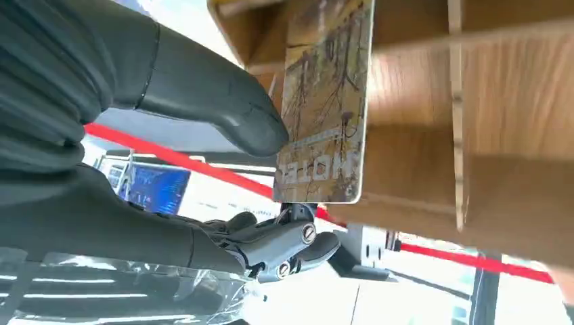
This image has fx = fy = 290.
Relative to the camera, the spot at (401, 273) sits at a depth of 354 cm.
